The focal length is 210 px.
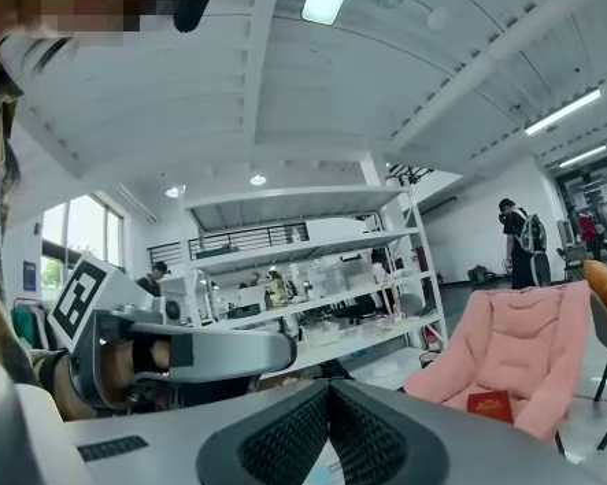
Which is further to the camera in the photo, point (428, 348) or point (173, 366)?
point (428, 348)

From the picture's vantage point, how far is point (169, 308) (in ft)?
0.56

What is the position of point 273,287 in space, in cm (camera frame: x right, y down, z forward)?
(-25.1, 36.0, 166.1)

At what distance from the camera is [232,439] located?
49mm

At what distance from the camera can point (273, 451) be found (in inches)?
2.24

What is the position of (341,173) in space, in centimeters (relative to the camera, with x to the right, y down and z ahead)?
(87.6, -165.6, 479.4)

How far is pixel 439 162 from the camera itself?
305.9 centimetres

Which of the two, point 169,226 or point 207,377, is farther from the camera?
point 169,226

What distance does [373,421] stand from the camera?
6.1cm

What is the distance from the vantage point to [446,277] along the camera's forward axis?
16.018 ft

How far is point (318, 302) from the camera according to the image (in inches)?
54.19

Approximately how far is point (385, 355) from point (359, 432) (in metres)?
2.33

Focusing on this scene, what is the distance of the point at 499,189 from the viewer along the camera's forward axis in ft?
11.32

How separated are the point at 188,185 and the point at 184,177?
0.680 feet

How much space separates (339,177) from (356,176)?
1.531ft

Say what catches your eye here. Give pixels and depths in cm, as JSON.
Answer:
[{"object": "small red book", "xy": [488, 403], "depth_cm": 44.9}]

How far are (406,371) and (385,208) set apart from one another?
5.701 feet

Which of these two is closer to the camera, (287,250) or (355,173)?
(287,250)
